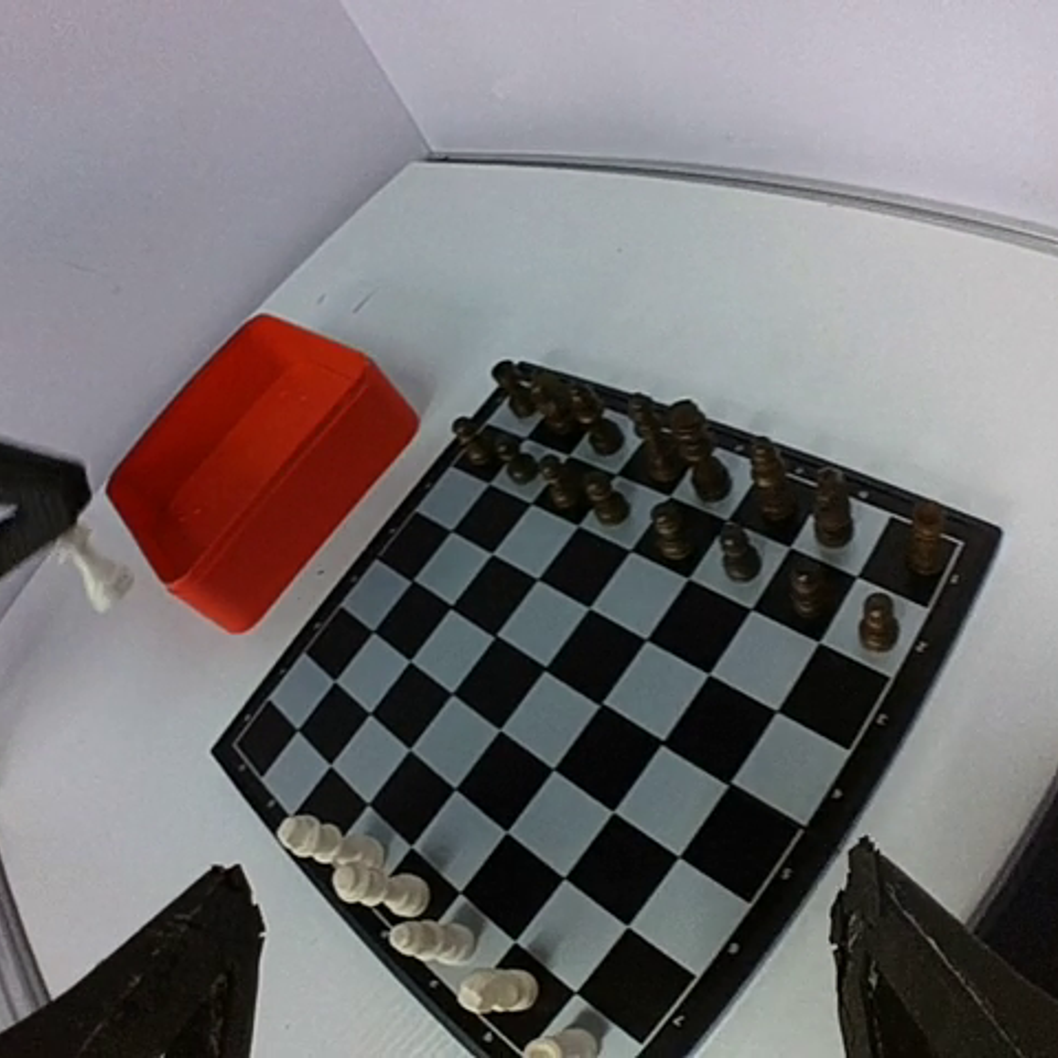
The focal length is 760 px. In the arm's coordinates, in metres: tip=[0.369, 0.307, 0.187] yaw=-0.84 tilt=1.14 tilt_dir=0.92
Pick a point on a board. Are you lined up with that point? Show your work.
Board: at (607, 664)
Going straight down, the gripper lands at: (744, 962)
Error right in the picture ≈ -0.042 m
Error up in the picture ≈ 0.125 m
Picture right, in the arm's axes = (cos(yaw), sin(yaw)) = (cos(-0.84), sin(-0.84)) = (0.667, -0.745)
Picture up, in the arm's axes = (-sin(yaw), cos(yaw)) = (0.745, 0.667)
Move = error right × picture right + error up × picture up = -0.042 × (0.667, -0.745) + 0.125 × (0.745, 0.667) = (0.065, 0.115) m
Goal = tip + move = (0.369, 0.307) + (0.065, 0.115) = (0.434, 0.422) m
Distance to move = √(0.065² + 0.115²) = 0.132 m
Lined up (within 0.02 m)? 0.132 ≥ 0.02, so no
